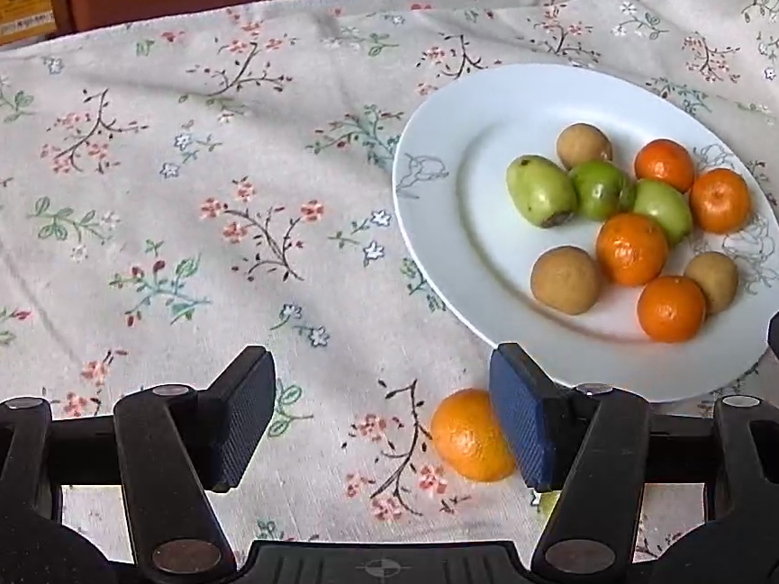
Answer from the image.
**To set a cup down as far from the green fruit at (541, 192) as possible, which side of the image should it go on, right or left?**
Left.

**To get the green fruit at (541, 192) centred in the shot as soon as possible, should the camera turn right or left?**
Right.

